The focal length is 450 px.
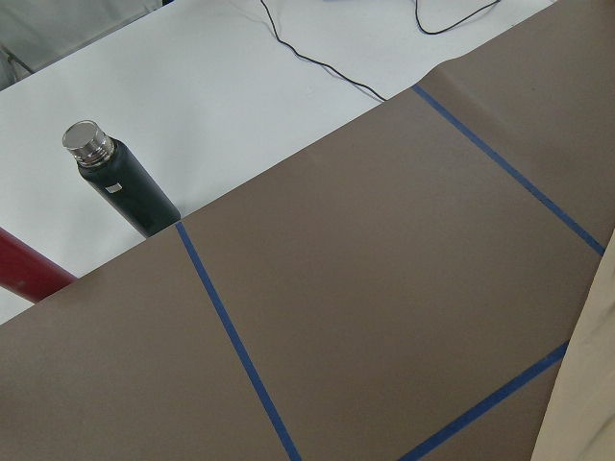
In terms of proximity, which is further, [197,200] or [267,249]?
[197,200]

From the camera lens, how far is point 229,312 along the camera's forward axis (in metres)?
0.54

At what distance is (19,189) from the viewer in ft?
2.83

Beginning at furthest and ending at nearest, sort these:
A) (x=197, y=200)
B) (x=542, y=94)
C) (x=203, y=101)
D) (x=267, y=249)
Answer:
(x=203, y=101) → (x=197, y=200) → (x=542, y=94) → (x=267, y=249)

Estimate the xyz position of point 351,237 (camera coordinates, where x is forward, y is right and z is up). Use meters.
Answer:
(0.562, 0.054, -0.006)

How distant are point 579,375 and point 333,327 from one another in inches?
9.88

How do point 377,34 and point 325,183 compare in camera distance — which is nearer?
point 325,183

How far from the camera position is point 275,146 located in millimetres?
799

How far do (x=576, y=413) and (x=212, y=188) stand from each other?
1.980 ft

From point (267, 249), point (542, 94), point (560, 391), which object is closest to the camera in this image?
point (560, 391)

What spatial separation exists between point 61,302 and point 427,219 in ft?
1.60

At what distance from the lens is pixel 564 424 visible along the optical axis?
1.382 feet

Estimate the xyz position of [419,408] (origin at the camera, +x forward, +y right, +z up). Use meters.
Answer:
(0.454, 0.113, -0.178)

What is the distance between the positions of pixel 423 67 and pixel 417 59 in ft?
0.09

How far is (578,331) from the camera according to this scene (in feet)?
1.50

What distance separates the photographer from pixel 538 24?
68.5 cm

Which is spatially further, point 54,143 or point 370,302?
point 54,143

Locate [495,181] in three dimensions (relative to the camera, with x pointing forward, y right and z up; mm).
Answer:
(565, 237, 65)

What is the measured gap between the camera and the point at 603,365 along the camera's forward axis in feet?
1.44

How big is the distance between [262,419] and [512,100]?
0.53 m

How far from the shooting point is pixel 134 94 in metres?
0.94

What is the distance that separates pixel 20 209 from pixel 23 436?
0.48 metres

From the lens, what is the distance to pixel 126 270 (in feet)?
1.96
